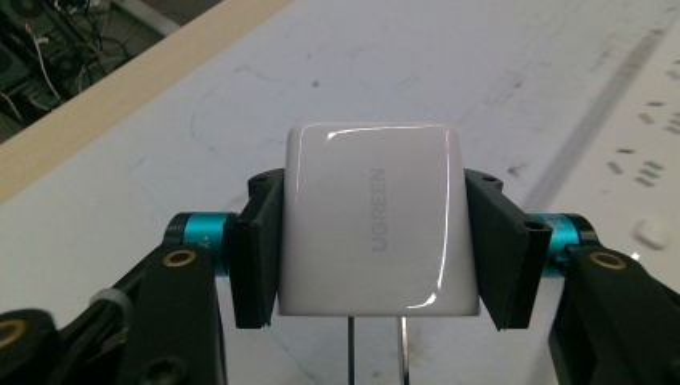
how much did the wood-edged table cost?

i can't tell what the table cost from a photo.

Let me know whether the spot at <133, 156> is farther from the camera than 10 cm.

yes

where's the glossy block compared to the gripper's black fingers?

it's held between the two black fingers.

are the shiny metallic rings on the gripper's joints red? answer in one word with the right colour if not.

teal

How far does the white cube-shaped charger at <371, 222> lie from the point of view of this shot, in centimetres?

9.1 cm

